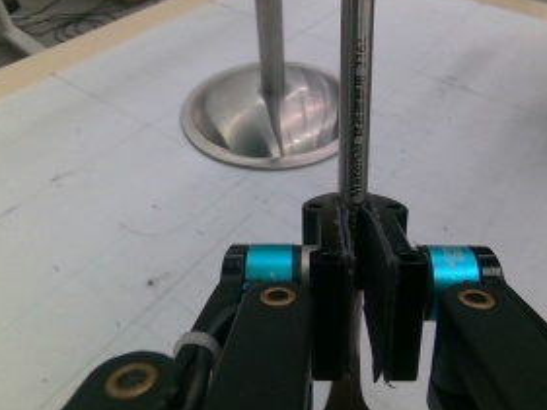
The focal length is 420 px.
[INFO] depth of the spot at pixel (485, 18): 45.6 cm
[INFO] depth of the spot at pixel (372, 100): 35.3 cm
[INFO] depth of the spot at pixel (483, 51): 40.4 cm
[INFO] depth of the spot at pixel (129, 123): 34.2 cm
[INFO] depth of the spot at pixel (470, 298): 6.7 cm
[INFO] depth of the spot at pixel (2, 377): 20.7 cm
